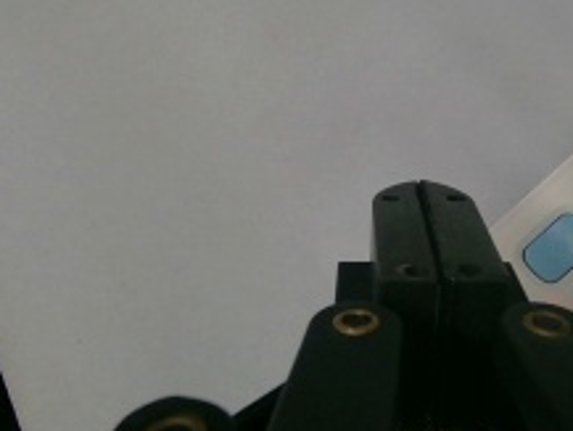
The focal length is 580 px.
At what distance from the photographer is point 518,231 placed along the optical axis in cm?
14.1

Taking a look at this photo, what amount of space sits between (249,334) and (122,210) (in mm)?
72

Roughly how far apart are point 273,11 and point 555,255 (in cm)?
14.7

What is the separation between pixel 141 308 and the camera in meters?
0.21

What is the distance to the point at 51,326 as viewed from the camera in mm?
219

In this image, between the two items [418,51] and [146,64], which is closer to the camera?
[418,51]

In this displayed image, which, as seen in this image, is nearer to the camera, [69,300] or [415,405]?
[415,405]

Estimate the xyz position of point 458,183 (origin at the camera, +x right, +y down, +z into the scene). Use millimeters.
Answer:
(55, -10, 179)

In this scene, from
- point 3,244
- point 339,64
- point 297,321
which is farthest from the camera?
point 3,244

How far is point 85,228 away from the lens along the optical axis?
0.23 m

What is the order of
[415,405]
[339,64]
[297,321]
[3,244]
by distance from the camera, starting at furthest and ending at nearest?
[3,244]
[339,64]
[297,321]
[415,405]

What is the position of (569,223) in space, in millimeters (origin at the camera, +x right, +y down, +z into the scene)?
(71, 2, 136)

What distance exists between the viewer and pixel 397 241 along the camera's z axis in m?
0.09

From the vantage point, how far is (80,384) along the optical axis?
20.8 cm

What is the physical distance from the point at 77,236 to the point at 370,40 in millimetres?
132

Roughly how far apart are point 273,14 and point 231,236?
90 mm

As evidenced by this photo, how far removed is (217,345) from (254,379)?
0.057ft

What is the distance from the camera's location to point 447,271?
0.08 metres

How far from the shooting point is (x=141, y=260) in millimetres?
214

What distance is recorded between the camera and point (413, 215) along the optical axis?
0.306ft

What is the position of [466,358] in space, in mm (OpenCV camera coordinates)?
(24, 19, 75)

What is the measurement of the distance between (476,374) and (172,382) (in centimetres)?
13.9

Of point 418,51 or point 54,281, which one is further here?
point 54,281
